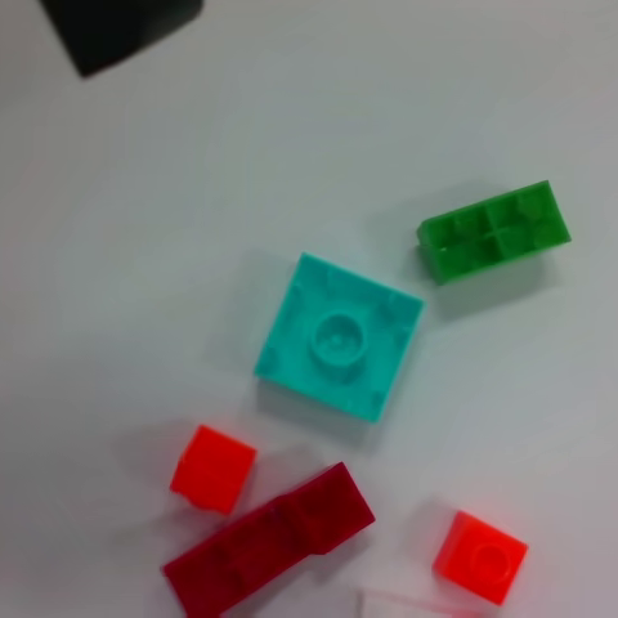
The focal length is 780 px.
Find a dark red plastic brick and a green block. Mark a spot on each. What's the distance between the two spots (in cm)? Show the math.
Dark red plastic brick: at (318, 515), depth ~ 18.1 cm
Green block: at (505, 228), depth ~ 19.0 cm
Gap across the image ~ 8.1 cm
Depth gap = 19.0 - 18.1 = 0.9 cm
Straight-line distance = sqrt(gap across the image**2 + depth gap**2) = sqrt(8.1**2 + 0.9**2) = 8.1 cm
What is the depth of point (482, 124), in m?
0.202
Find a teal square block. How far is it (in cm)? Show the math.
Position in the image: (339, 341)
Edges: (278, 314), (401, 363)
Apparent size = sqrt((401 - 278)**2 + (363 - 314)**2) = 132 px
Physical size ~ 3.2 cm
Distance from the camera = focal length * physical size / apparent size = 780 * 3.2 / 132 = 18.9 cm
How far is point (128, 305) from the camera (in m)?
0.197
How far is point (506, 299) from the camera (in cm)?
19.7
